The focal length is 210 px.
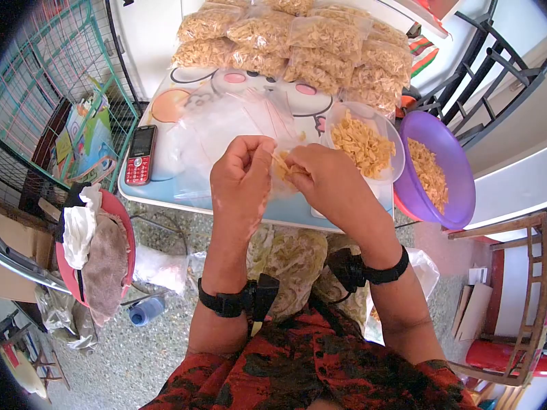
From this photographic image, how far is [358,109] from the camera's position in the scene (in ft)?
1.506

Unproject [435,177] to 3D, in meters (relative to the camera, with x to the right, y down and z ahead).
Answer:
(0.499, -0.087, 0.509)

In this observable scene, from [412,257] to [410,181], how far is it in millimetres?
279

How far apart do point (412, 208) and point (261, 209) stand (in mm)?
461

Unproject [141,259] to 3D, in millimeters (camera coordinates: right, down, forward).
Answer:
(-502, 201, 663)

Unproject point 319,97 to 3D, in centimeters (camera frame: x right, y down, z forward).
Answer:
(10.8, -26.0, 45.1)

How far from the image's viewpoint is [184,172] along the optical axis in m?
0.355

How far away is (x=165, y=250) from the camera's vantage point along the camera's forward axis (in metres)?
0.801

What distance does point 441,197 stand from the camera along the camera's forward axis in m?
0.531

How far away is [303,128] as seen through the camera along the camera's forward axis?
1.382 ft

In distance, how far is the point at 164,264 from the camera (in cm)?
68.9

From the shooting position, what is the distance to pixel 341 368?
0.196 meters

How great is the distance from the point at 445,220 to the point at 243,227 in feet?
1.608

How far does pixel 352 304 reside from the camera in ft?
1.305

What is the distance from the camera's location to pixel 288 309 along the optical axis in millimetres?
349
